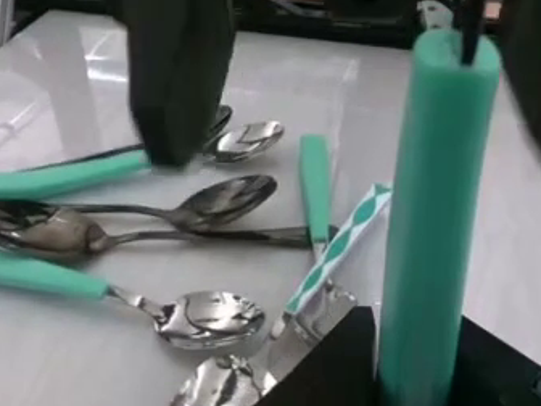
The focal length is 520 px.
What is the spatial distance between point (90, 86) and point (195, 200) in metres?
0.194

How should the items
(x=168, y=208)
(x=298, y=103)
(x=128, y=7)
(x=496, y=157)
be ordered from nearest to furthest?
(x=128, y=7) → (x=168, y=208) → (x=496, y=157) → (x=298, y=103)

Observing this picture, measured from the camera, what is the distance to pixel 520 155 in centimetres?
39.4

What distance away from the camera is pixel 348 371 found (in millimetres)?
73

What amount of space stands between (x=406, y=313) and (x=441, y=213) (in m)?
0.016

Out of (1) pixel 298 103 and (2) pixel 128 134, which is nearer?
(2) pixel 128 134

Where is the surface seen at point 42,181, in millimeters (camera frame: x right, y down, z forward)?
(-135, -12, 339)

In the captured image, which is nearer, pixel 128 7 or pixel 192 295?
pixel 128 7

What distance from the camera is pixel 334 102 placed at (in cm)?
45.0

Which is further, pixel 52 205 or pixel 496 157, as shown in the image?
pixel 496 157

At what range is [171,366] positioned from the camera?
25.2 centimetres

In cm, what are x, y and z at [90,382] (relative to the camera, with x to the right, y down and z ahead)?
(-8.1, 8.2, 24.7)

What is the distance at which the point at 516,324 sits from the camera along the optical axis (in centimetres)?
26.9

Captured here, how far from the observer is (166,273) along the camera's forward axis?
11.80 inches

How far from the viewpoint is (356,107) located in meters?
0.446

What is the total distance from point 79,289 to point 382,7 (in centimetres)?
20.7

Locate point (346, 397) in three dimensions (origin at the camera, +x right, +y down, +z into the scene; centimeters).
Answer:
(1.0, 2.5, 6.5)

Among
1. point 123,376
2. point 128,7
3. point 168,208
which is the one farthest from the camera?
point 168,208

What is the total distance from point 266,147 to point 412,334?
1.010 feet

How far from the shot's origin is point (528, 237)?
32.2 cm

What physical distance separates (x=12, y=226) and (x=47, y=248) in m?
0.021

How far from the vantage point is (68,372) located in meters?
0.251

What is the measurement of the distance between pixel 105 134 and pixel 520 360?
14.69 inches
